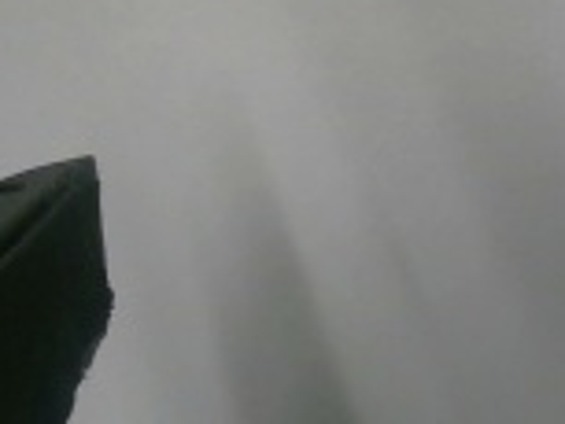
How much distance separates the camera from the spot at pixel x=1, y=385?
Options: 7.5 cm | 13.6 cm
=> 7.5 cm
What's the camera depth reading for the spot at pixel x=186, y=27?
Options: 32.8 cm | 18.2 cm
=> 18.2 cm
Let me know whether the spot at pixel x=12, y=105 is farther from the camera than 30 cm.
Options: Yes | No
=> No
Please compute the straight-line distance between the spot at pixel x=186, y=27 and the spot at pixel x=53, y=86.
Options: 3.2 cm | 1.6 cm | 6.2 cm
=> 3.2 cm
Under 27 cm from the camera, the spot at pixel x=53, y=86?
Options: No | Yes
=> Yes
Distance of the spot at pixel x=426, y=134 from the lens?
Options: 17.2 cm | 8.6 cm
=> 17.2 cm
